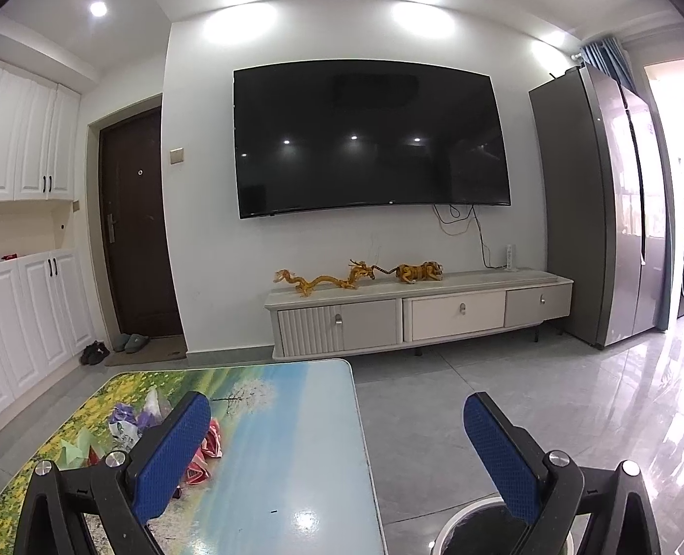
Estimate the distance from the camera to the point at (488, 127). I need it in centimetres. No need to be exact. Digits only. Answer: 154
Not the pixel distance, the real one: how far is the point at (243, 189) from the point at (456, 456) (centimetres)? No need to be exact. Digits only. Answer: 152
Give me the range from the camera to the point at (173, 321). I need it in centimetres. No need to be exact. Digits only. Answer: 220
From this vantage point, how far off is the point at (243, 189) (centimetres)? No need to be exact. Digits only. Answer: 147
